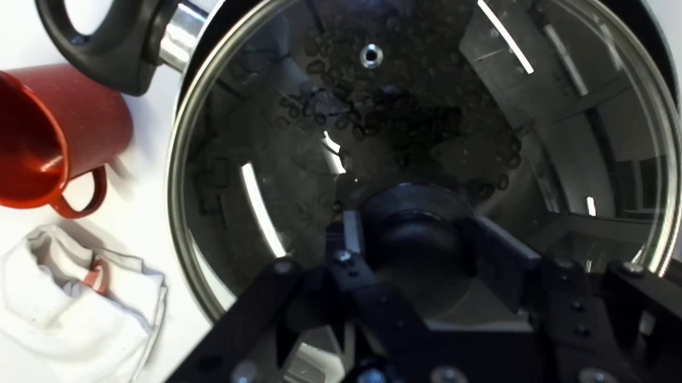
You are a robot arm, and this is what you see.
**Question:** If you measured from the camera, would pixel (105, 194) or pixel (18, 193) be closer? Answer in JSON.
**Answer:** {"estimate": "pixel (18, 193)"}

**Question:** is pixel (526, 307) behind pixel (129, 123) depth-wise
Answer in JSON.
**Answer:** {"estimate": false}

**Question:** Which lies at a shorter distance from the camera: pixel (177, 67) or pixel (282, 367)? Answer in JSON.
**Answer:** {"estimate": "pixel (282, 367)"}

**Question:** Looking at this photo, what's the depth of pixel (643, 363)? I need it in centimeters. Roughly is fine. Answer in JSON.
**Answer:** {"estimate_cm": 11}

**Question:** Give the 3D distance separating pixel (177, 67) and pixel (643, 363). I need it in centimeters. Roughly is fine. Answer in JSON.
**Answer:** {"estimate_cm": 22}

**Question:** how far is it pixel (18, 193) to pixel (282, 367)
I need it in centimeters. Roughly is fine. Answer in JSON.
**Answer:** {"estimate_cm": 26}

